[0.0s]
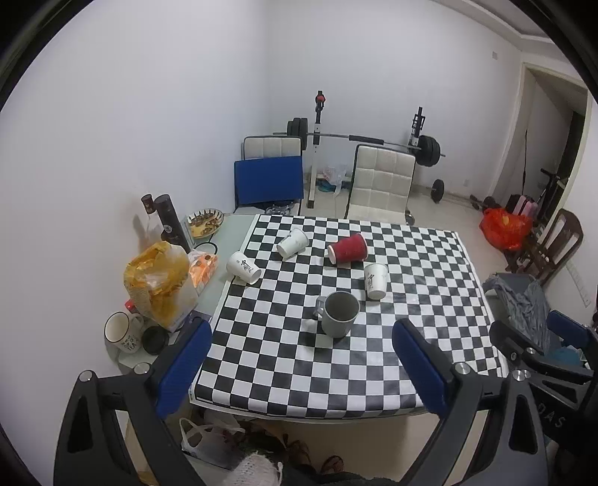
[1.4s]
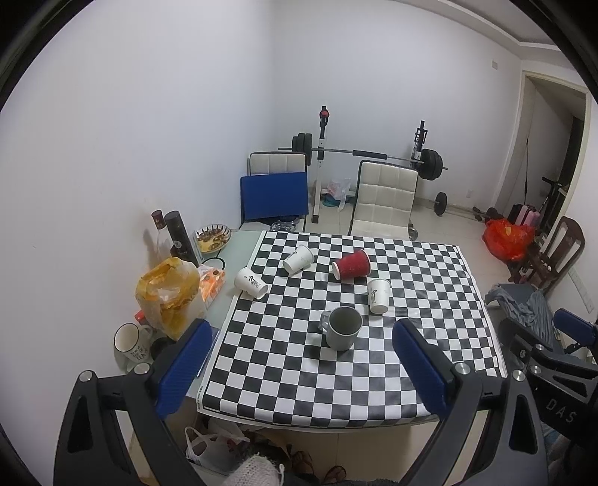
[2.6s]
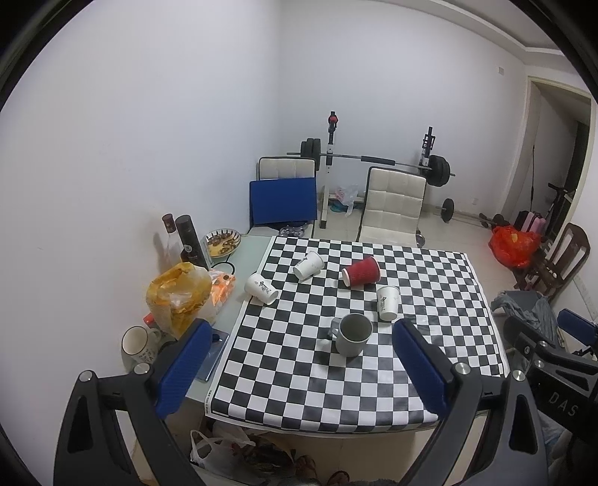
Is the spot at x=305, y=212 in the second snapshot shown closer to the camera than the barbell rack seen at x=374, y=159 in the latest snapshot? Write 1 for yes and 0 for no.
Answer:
1
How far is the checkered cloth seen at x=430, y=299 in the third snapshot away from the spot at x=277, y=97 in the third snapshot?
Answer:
1.990 m
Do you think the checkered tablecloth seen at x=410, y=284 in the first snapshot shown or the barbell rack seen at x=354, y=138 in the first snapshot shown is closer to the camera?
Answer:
The checkered tablecloth
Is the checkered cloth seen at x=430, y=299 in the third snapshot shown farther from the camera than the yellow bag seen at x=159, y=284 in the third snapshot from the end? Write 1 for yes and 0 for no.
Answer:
1
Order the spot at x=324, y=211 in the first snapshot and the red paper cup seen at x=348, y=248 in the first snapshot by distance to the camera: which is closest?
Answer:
The red paper cup seen at x=348, y=248 in the first snapshot
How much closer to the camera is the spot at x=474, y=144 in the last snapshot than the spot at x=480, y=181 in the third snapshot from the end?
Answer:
0.421 m
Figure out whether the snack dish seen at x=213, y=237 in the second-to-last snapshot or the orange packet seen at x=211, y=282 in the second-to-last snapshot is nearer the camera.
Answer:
The orange packet
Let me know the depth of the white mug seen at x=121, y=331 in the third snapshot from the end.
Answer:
0.459 m
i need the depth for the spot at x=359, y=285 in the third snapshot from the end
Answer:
0.677 m
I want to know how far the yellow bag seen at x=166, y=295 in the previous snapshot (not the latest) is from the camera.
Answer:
0.415 m
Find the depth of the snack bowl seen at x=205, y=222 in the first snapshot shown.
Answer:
0.859 m
